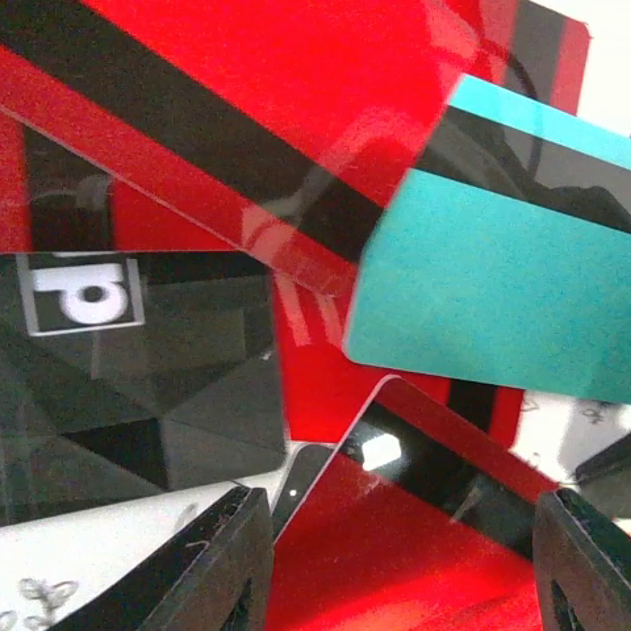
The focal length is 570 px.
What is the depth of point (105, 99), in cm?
7.9
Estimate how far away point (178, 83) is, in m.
0.082
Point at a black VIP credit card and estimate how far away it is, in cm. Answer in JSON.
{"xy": [79, 367], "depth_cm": 8.3}
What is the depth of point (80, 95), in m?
0.078
